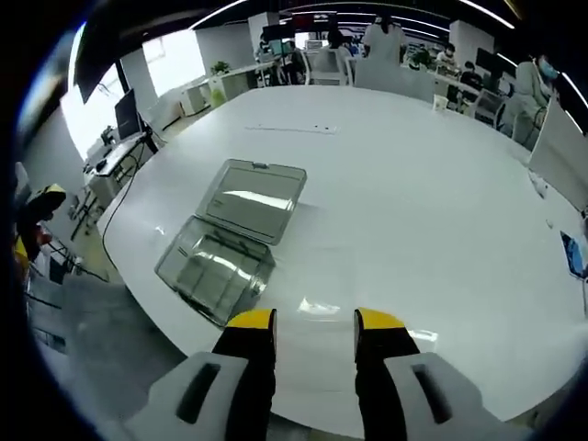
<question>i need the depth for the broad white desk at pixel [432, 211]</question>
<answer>Approx. 300 mm.</answer>
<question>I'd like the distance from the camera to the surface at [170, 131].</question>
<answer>Approx. 3075 mm.</answer>
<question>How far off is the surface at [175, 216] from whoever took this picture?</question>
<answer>Approx. 357 mm.</answer>
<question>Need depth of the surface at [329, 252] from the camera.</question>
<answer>Approx. 275 mm.</answer>
